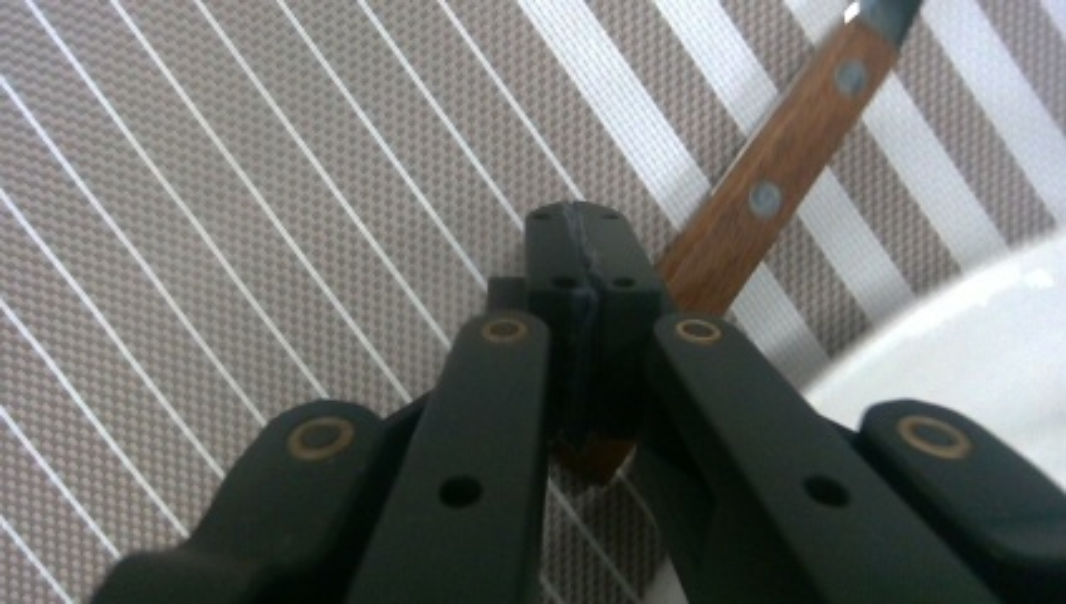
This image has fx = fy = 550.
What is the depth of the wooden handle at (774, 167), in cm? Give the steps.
True span ≈ 1.3 cm
Edge pixels: (746, 146), (806, 191)
Span in pixels = √((806 − 746)² + (191 − 146)²) = 75 px
Distance from the camera = focal length × true span / span in pixels = 550 × 1.3 / 75 = 9.5 cm
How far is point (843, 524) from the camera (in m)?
0.05
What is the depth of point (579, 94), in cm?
10.6
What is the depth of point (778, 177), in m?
0.09
